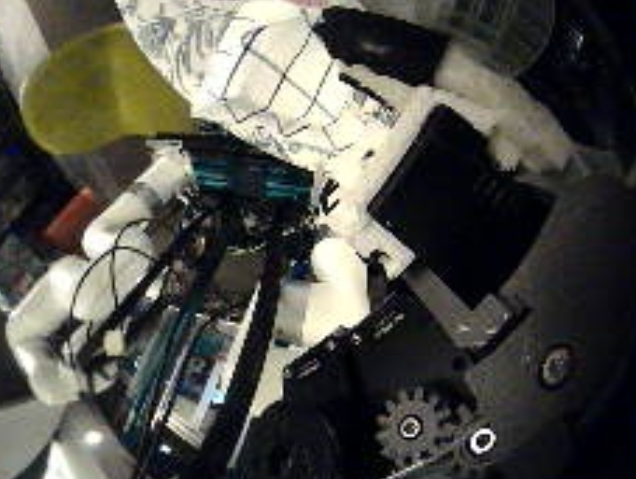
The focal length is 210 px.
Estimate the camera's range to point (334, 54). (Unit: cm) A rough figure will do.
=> Around 17 centimetres
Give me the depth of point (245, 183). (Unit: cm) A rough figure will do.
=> Around 50 centimetres
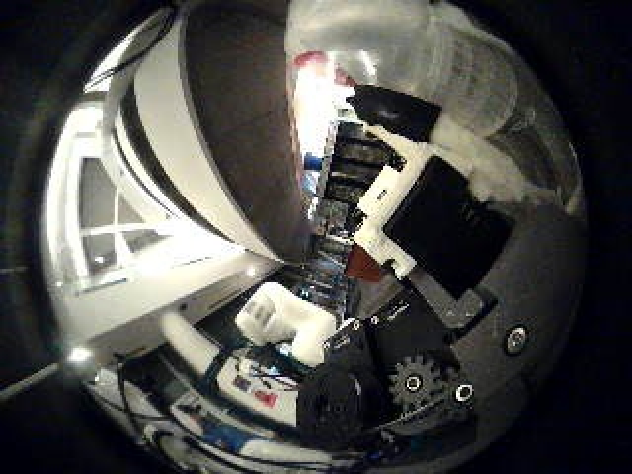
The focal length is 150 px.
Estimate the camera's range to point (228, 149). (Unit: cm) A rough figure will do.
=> Around 135 centimetres
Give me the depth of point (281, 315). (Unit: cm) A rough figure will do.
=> Around 39 centimetres
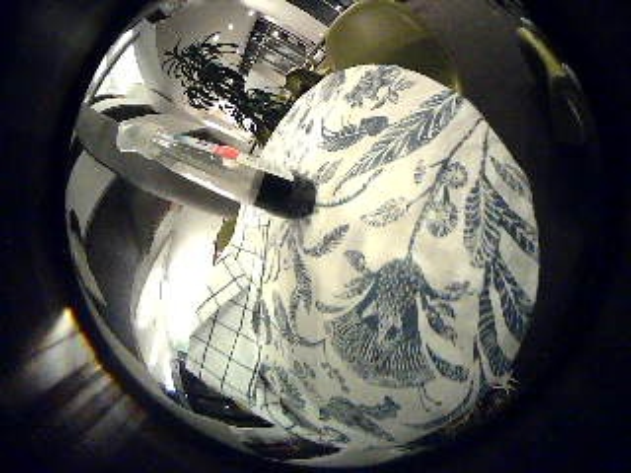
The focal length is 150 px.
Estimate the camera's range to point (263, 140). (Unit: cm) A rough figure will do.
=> Around 217 centimetres
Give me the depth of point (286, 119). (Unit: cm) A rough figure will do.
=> Around 44 centimetres
